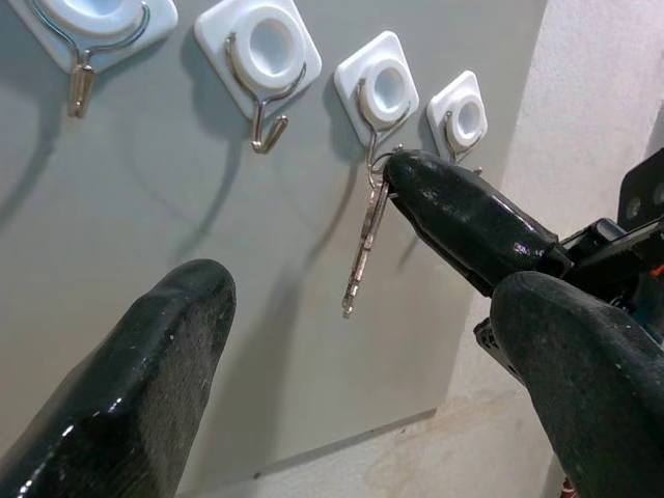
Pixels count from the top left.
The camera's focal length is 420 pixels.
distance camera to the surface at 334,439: 25.8 cm.
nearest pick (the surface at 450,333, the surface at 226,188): The surface at 226,188.
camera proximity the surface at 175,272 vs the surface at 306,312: The surface at 175,272.
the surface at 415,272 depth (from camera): 25.8 cm.
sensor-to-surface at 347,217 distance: 21.8 cm.
